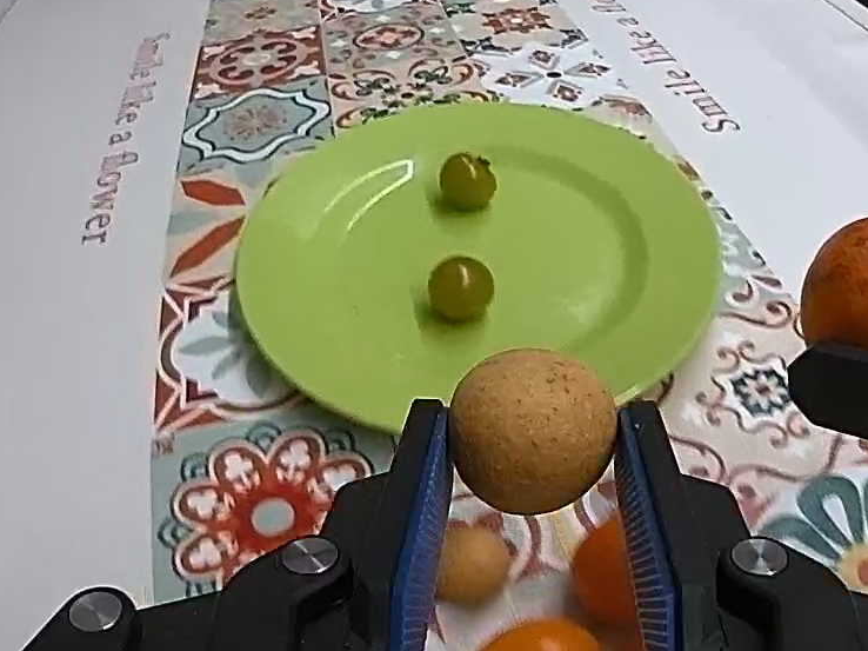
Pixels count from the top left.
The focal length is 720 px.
Which wording, farther from or closer to, turns 'the tan round fruit seen at (533, 430) is ___ the lens than the small tan fruit seen at (472, 563)' into an incorrect statement?

farther from

If you set aside whichever of the tan round fruit seen at (533, 430) and the small tan fruit seen at (472, 563) is farther from the camera, is the tan round fruit seen at (533, 430) what remains?

yes

